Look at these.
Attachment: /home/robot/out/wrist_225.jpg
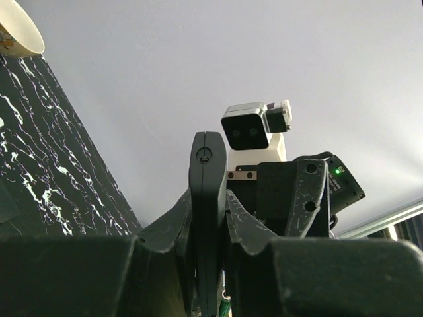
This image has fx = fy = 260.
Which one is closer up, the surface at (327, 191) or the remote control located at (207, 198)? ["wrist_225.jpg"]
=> The remote control located at (207, 198)
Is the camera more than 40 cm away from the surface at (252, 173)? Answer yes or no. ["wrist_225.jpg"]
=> No
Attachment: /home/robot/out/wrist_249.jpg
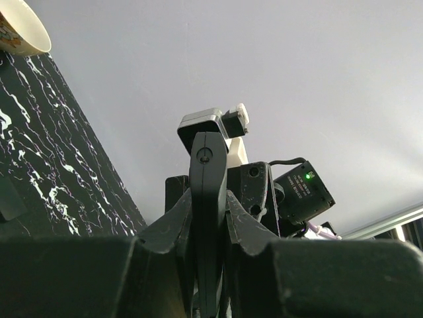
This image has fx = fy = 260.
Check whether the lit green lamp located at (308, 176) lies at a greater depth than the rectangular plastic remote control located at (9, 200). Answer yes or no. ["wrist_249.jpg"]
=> No
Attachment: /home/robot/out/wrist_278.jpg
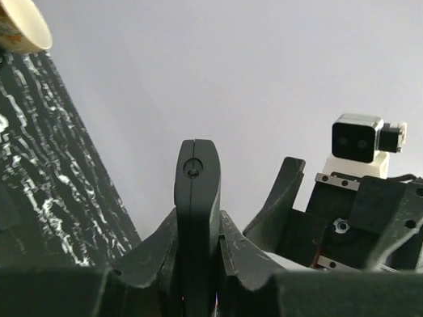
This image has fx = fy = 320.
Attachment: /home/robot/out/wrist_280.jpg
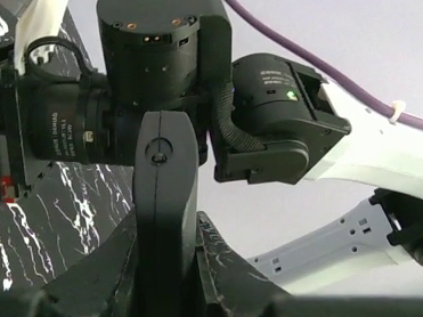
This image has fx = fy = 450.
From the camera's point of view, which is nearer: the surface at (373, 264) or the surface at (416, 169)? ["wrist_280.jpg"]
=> The surface at (416, 169)
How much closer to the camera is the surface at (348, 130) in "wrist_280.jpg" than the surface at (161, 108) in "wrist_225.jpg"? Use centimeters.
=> 42.6 cm
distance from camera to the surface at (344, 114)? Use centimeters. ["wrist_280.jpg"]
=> ~30.3 cm
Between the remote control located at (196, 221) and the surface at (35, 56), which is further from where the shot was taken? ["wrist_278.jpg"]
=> The surface at (35, 56)
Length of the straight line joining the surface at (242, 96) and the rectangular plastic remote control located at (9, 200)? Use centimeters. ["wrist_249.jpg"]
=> ~56.5 cm
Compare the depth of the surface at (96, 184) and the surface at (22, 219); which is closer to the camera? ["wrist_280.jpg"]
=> The surface at (22, 219)
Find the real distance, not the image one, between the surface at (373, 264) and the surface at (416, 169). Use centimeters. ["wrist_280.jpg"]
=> ~15.4 cm
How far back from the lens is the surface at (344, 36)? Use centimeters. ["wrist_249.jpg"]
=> ~67.3 cm
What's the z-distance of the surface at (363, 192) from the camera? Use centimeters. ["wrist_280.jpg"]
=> ~83.5 cm
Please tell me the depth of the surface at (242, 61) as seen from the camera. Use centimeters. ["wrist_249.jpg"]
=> ~69.3 cm
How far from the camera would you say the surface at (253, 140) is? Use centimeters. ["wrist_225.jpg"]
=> ~25.6 cm
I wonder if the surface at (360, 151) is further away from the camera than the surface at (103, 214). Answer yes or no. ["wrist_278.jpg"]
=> No
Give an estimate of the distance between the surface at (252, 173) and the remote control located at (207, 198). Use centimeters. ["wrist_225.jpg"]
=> ~16.2 cm
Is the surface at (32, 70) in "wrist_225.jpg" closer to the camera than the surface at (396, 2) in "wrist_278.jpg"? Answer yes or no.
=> Yes
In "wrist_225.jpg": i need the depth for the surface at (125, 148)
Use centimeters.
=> ~73.8 cm
